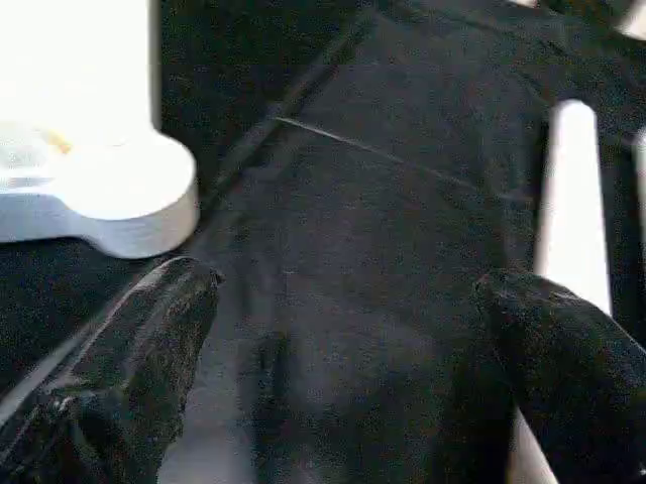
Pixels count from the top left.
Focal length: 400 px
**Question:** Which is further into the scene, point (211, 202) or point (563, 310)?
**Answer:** point (211, 202)

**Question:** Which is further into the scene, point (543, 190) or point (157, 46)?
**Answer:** point (157, 46)

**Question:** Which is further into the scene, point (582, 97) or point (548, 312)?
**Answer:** point (582, 97)

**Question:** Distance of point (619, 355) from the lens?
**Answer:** 0.063 m

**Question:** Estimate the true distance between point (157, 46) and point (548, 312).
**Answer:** 0.277 m

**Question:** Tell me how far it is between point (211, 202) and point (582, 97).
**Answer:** 0.281 m

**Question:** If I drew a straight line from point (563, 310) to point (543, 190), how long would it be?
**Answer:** 0.173 m

